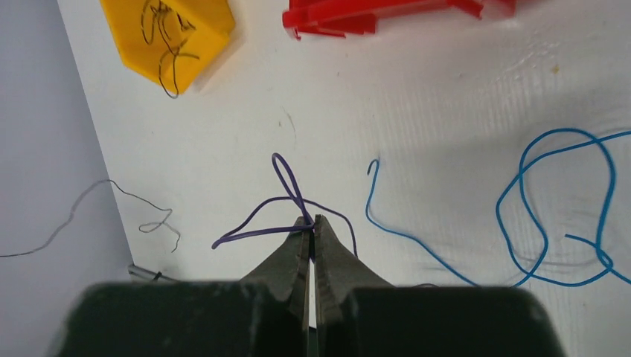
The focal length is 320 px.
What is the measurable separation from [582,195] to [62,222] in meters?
0.903

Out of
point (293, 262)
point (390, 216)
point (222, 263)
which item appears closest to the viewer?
point (293, 262)

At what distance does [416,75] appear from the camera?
230 millimetres

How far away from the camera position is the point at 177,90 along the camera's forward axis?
37.5cm

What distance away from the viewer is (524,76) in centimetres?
18.9

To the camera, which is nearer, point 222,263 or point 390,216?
point 390,216

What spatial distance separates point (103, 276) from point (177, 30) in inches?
25.99

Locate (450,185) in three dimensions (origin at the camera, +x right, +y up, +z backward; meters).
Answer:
(0.098, -0.003, -0.233)

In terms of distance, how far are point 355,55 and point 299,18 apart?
80 millimetres

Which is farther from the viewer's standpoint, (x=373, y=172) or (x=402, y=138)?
(x=373, y=172)

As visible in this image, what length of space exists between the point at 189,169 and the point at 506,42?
420mm

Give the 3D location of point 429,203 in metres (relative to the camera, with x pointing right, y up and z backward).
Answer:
(0.087, -0.017, -0.246)

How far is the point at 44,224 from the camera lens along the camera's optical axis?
693 millimetres

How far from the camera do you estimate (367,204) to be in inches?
11.13

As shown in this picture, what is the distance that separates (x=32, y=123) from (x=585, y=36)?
0.914 meters

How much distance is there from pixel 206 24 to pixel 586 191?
1.058 feet

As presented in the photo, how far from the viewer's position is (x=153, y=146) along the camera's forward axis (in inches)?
21.13

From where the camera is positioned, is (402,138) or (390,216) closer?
(402,138)

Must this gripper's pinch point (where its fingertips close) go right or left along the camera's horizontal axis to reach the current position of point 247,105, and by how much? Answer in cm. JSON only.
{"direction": "left", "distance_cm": 7.5}

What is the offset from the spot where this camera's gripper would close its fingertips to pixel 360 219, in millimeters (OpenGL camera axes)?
(42, -16, -143)

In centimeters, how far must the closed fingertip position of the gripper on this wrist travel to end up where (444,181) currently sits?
12.9

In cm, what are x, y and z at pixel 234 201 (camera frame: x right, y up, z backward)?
(-10.6, -2.7, -41.9)

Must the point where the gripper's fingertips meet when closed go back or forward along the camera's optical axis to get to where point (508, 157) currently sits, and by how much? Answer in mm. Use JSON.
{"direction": "forward", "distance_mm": 55}

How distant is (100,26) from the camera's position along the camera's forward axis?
56.5 centimetres

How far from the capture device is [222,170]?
0.420 m

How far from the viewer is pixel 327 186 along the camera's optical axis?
31.0cm

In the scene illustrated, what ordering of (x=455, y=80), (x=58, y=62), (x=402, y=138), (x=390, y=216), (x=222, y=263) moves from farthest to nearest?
(x=58, y=62) → (x=222, y=263) → (x=390, y=216) → (x=402, y=138) → (x=455, y=80)
